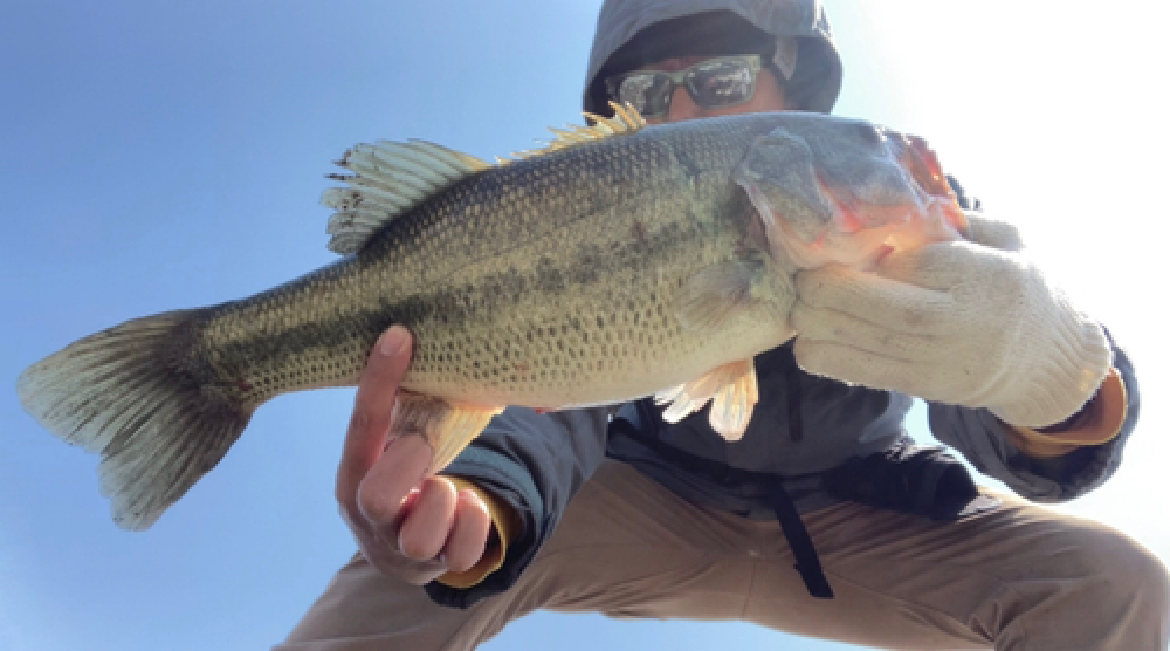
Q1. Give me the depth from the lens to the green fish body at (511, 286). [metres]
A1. 0.374 m

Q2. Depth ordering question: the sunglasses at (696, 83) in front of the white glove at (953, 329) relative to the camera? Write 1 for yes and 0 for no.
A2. 0

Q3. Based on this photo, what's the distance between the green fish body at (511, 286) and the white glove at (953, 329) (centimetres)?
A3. 21.6 cm

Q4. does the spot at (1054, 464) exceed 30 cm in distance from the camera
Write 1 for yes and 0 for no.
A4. 1

